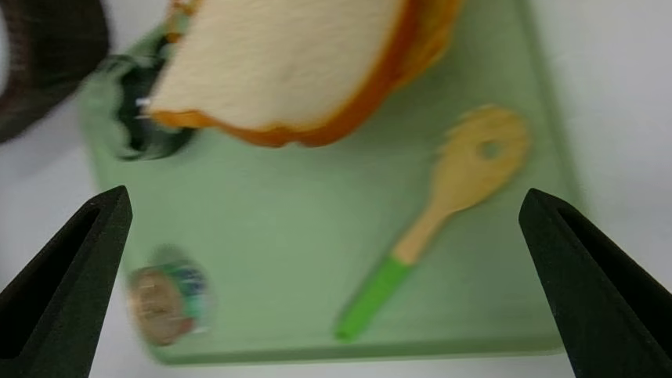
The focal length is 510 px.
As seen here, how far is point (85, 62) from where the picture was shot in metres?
0.408

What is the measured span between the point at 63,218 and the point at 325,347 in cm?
34.4

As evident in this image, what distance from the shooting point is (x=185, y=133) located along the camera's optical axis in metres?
0.374

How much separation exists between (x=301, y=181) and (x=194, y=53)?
4.21 inches

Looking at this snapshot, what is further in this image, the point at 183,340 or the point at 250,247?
the point at 183,340

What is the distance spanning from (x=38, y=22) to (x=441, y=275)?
325 mm

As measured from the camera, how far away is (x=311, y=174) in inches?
13.20

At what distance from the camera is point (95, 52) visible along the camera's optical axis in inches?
16.31

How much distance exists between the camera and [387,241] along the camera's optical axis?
0.311 meters

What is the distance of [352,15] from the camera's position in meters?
0.241

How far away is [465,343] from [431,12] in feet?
0.583

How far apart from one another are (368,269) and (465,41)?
0.141m

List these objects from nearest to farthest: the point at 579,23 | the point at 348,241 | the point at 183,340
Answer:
the point at 579,23
the point at 348,241
the point at 183,340

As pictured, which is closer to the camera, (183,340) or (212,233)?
(212,233)

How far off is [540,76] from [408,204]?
9.4 centimetres

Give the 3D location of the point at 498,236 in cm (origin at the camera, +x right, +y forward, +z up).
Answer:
(8.4, 27.6, -2.6)

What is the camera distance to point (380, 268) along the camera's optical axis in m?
0.303

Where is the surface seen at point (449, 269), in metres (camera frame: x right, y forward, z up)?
(0.063, 0.292, -0.046)

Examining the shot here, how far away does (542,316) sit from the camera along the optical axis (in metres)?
0.268

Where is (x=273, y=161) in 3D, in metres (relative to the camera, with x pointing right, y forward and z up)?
(-0.044, 0.351, 0.019)

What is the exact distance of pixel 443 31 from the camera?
0.236m

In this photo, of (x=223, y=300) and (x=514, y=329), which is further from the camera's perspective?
(x=223, y=300)

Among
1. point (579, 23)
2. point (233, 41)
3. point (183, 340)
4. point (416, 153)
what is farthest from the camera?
point (183, 340)
